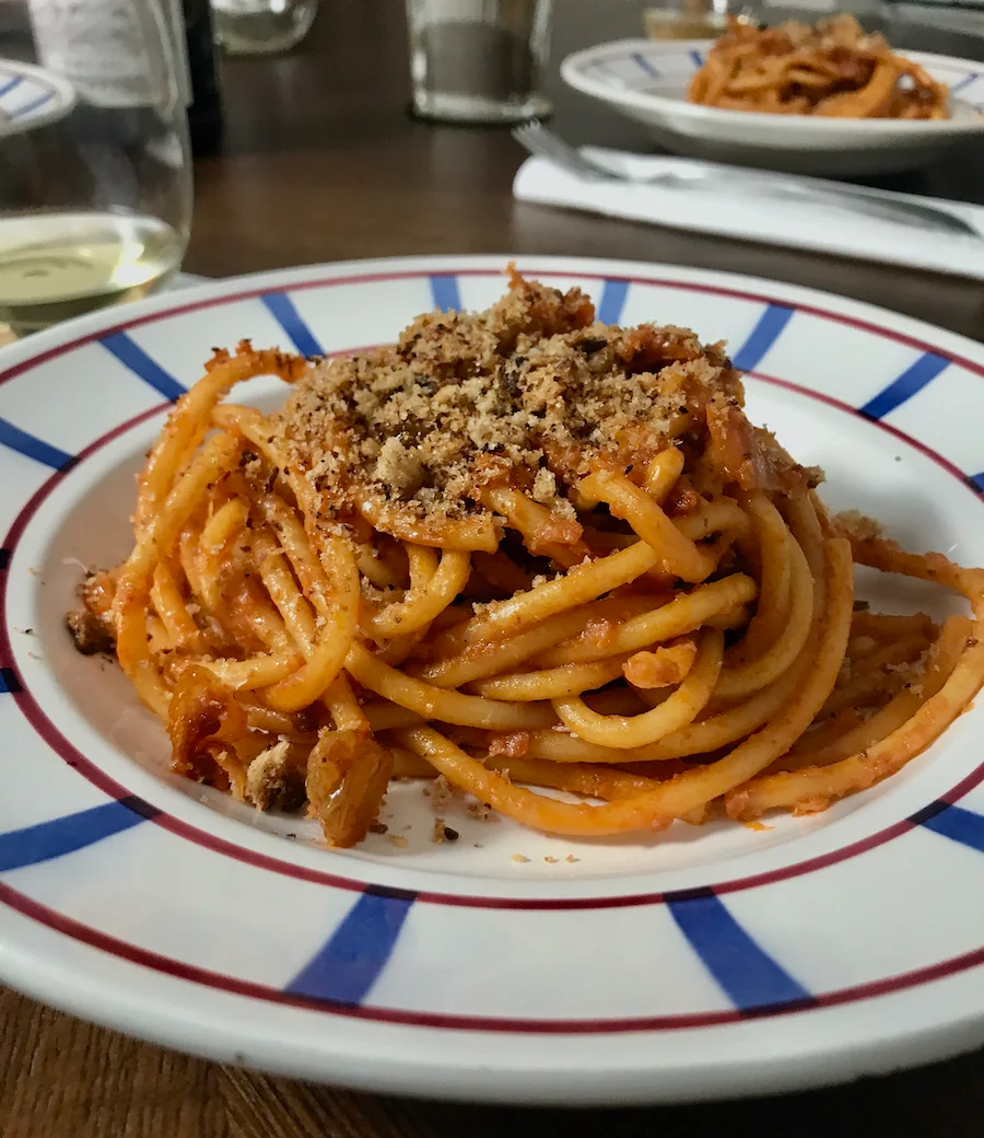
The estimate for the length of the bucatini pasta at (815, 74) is 0.10 m.
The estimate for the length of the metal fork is 0.18 m.
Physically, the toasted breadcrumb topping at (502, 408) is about 0.11 m in length.
